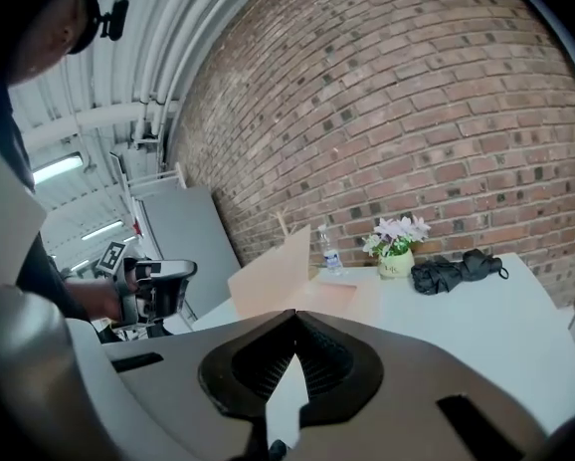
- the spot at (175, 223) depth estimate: 89 cm.
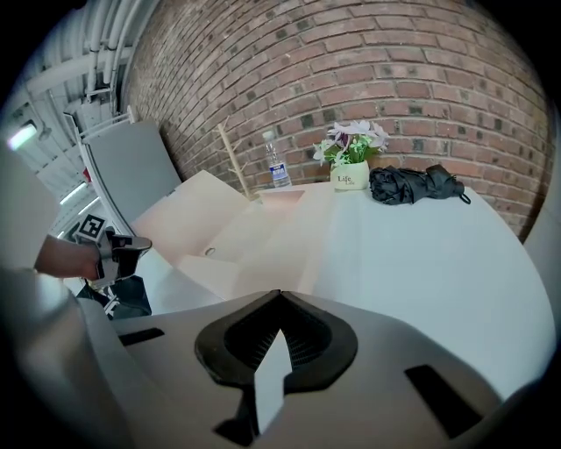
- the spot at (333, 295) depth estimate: 16 cm.
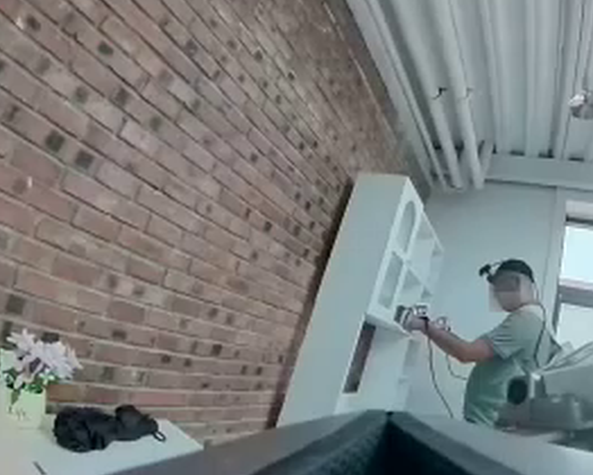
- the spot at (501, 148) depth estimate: 243 cm.
